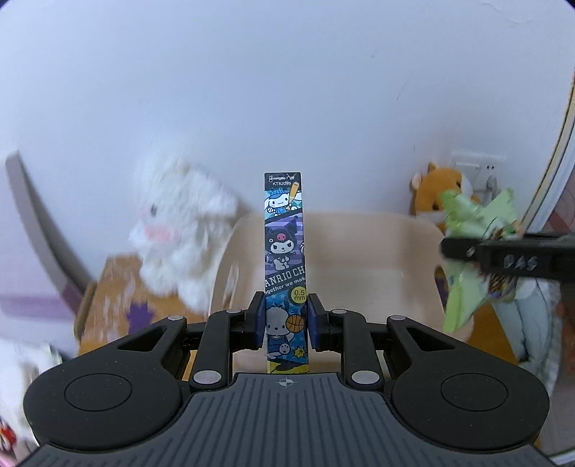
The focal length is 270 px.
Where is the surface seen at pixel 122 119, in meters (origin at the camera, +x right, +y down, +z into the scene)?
(-0.225, -0.159, 0.288)

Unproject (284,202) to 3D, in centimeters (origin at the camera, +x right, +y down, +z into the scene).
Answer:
(-0.2, -1.8, 14.3)

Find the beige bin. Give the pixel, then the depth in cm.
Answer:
(377,252), 39.9 cm

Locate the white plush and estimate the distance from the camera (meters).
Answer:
(176, 234), 0.343 meters

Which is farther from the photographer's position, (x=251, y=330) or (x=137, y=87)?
(x=137, y=87)

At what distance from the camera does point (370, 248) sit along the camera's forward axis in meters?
0.401

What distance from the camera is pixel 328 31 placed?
0.276 m

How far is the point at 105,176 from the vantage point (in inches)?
13.14

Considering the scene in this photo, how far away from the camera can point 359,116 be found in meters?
0.382

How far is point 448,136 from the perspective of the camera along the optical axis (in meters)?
0.395

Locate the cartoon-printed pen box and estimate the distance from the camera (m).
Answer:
[286,252], 0.136 m

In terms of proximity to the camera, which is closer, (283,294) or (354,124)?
(283,294)

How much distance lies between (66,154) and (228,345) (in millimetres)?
411

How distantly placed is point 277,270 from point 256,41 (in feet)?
0.977

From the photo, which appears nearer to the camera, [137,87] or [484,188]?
[137,87]

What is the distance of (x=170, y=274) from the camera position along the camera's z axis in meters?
0.351

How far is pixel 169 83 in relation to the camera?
277 mm

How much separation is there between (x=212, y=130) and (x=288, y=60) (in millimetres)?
143

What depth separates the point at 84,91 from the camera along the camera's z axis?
0.239 m

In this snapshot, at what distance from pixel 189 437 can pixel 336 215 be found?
371 mm
